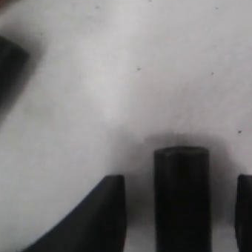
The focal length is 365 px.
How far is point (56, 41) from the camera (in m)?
0.12
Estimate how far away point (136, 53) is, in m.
0.12
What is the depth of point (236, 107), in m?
0.12
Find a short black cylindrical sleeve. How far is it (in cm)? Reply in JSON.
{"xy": [182, 212], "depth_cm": 10.6}
